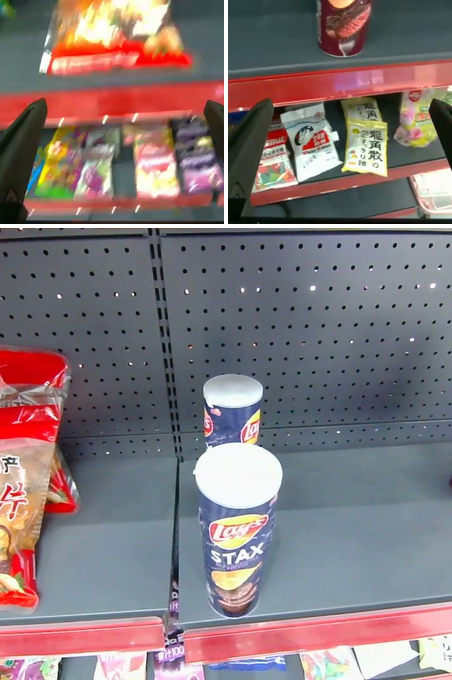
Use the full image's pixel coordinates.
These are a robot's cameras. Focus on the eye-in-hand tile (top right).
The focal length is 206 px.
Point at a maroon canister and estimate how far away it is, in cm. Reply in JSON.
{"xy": [345, 25], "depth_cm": 23.8}
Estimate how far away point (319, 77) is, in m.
0.256
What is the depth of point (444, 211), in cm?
92.9
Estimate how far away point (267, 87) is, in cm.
24.7
